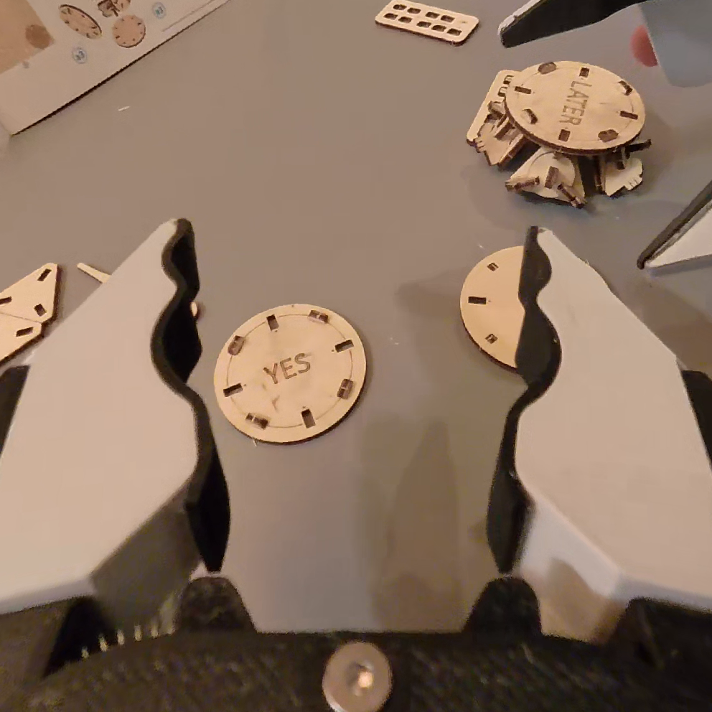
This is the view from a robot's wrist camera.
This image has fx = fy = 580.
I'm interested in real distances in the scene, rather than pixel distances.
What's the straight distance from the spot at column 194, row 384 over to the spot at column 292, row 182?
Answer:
101 millimeters
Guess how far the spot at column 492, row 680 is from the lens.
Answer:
54 millimeters
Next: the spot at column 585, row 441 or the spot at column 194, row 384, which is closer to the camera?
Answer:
the spot at column 585, row 441
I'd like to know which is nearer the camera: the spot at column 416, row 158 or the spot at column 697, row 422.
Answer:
the spot at column 697, row 422
